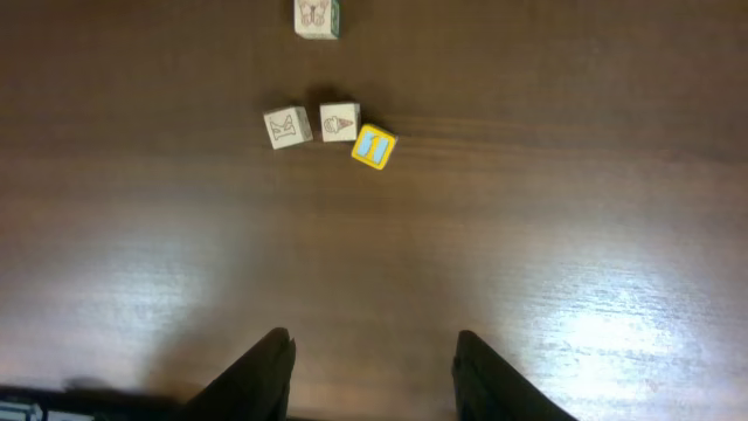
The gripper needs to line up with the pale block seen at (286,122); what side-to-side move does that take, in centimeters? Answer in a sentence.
For the fingers to line up with the pale block seen at (286,122), the hand should shift 7.5 centimeters left.
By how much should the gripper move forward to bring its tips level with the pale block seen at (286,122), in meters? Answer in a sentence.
The pale block seen at (286,122) lies ahead of the gripper tips, along the gripper axis, by 0.259 meters.
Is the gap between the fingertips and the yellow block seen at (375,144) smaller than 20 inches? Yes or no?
Yes
